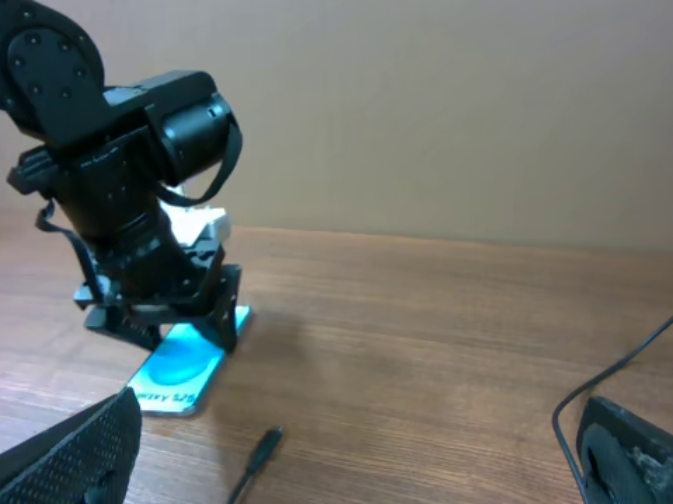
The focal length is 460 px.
Q: distance between the surface at column 246, row 172 and the phone at column 180, row 371?
Options: 352 mm | 162 mm
352 mm
Give me the difference in range between the phone at column 180, row 371 and the surface at column 66, row 97, the first being farther.
Options: 208 mm | 139 mm
139 mm
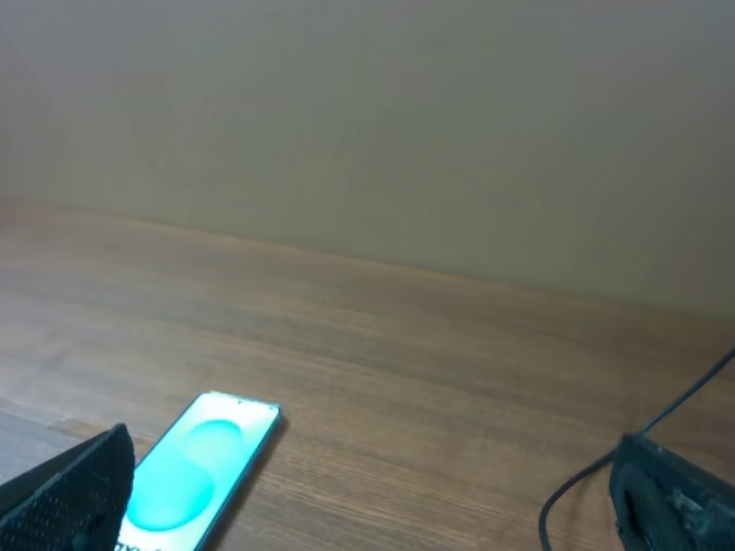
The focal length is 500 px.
Q: distance between the surface at column 328, row 129 and the surface at column 513, row 407?
Options: 387 mm | 247 mm
387 mm
Give me the difference in range between the surface at column 328, row 129 and the surface at column 293, row 516, the first being farther.
Options: 305 mm | 131 mm | 85 mm | 200 mm
305 mm
